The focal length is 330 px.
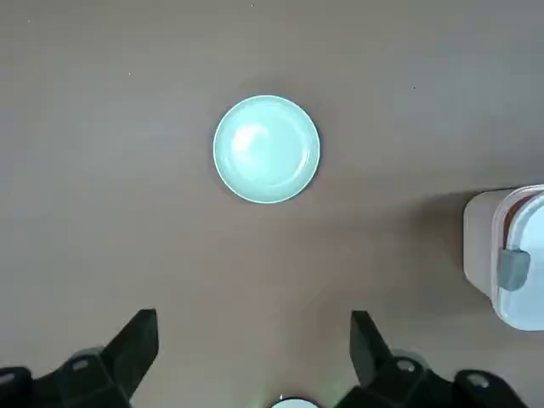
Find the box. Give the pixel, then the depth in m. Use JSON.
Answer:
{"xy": [484, 256], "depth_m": 0.567}

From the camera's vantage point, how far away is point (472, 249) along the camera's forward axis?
62.1 centimetres

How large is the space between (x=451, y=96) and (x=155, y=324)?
67.2 cm

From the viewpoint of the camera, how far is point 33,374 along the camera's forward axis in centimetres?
72.6

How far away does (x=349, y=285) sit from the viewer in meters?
0.69

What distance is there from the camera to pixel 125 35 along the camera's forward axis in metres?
0.61

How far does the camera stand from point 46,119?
634mm

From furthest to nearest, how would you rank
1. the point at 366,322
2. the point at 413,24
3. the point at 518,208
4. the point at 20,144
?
the point at 20,144 > the point at 413,24 > the point at 518,208 > the point at 366,322

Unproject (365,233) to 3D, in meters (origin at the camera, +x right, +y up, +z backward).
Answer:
(0.186, -0.050, -0.669)

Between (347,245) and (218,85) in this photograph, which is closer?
(218,85)

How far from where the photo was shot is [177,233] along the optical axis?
2.200 feet

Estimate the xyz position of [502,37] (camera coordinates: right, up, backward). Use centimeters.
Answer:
(42.4, 31.6, -60.5)

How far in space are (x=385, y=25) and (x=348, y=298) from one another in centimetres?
53.6

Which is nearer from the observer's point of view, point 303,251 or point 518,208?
point 518,208

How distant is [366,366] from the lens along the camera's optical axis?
114 millimetres

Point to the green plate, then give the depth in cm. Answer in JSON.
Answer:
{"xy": [266, 148], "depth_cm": 63.4}

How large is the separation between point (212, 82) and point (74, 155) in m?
0.31

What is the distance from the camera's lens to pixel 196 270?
68.4cm

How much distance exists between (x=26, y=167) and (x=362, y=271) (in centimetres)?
70.9
